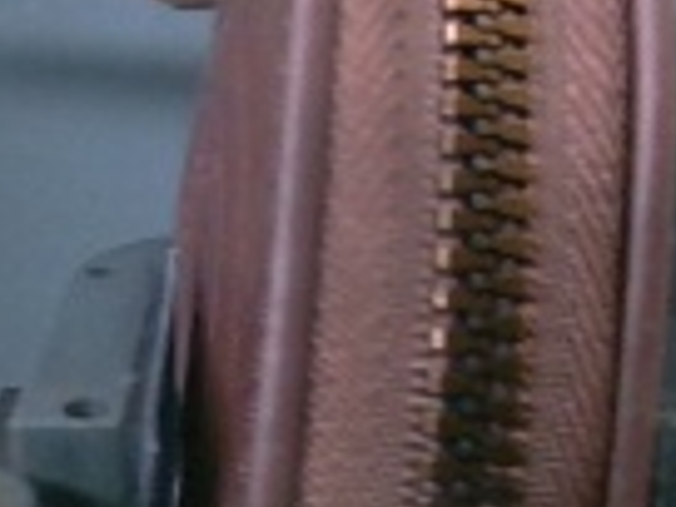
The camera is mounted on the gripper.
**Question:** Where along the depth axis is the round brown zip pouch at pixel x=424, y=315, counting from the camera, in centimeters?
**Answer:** Estimated at 7.0 cm.

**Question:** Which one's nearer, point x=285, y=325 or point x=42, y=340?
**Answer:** I'd say point x=285, y=325.

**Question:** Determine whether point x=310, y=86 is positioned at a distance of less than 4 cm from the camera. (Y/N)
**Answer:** N

